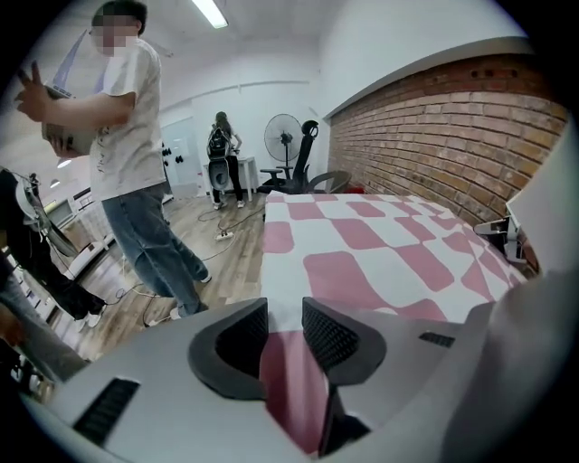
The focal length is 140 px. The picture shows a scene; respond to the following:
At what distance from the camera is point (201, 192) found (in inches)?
114.83

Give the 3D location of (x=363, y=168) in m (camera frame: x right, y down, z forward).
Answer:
(0.790, -0.641, 1.219)

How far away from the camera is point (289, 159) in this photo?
2316mm

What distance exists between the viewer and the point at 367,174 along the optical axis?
3.773ft

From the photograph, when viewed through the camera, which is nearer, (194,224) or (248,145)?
(194,224)

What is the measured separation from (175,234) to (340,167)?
254.2 cm

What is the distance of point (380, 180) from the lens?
3.175 feet

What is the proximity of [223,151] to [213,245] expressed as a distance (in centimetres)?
137.4

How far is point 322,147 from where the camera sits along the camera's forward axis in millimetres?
2330

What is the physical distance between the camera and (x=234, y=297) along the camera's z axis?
35.27 inches

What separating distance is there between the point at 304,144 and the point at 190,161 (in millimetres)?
2961

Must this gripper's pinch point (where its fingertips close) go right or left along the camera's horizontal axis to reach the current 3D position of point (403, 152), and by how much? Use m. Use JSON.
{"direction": "right", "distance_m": 0.777}

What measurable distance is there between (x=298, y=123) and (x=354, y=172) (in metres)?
1.425

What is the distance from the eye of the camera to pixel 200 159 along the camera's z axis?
2.495m

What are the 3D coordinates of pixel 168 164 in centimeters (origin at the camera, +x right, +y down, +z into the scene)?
(-300.8, -170.9, 261.6)

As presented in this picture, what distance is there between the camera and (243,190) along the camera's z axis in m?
2.864

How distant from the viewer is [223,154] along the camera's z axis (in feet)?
5.732

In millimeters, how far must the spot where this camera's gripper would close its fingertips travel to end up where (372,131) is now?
1496

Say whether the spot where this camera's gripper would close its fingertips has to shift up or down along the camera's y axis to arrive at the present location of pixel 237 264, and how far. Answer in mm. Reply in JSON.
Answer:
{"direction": "down", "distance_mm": 253}

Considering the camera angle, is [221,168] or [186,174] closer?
[221,168]

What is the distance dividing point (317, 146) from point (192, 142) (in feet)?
9.030

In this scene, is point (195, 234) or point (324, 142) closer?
point (195, 234)

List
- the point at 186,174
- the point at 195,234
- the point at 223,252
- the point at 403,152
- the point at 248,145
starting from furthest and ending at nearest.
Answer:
the point at 186,174
the point at 248,145
the point at 195,234
the point at 223,252
the point at 403,152

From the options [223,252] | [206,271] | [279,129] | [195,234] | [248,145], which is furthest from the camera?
[248,145]

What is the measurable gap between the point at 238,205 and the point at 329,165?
5.945 ft

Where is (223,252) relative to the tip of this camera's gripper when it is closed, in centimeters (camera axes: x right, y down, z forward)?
(-65.5, 17.2, 119.5)

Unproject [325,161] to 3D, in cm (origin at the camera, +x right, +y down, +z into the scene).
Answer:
(76.7, -137.5, 246.0)
